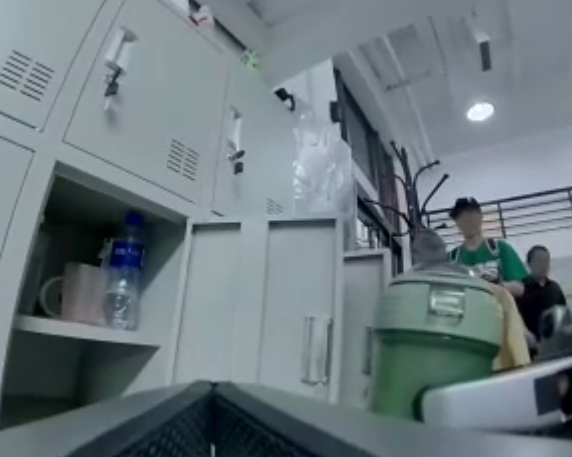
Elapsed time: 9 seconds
Along the optical axis, what's the offset from the spot at pixel (400, 367) to the pale mug near (75, 293)? [cm] Tell me briefly.

About 22 cm.

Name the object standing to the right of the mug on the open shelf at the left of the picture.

It is a clear plastic bottle with a blue cap and a blue label.

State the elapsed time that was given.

The elapsed time is 9 seconds.

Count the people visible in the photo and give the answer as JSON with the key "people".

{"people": 2}

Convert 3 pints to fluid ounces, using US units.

Three US pints equal 48 US fluid ounces.

Please tell me the depth of the spot at pixel (51, 155) as seen from the camera. [cm] Tell me briefly.

The camera is 31 cm from the spot at pixel (51, 155).

Find the distance between the spot at pixel (336, 119) and the camera. [cm] Tell me briefly.

Roughly 265 cm.

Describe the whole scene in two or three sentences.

The photo looks up at a row of light grey metal lockers, with an open compartment on the left holding a mug and a bottle. A green container with a lid stands on the right, near a dark coat rack. Two people are in the background beneath a white ceiling with a bright round light.

